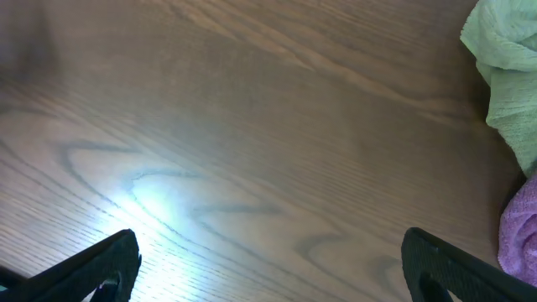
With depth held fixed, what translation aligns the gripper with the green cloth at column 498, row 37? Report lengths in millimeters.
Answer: Right by 258 millimeters, then up by 60 millimeters.
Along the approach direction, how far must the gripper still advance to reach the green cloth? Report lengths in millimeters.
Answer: 256 millimeters.
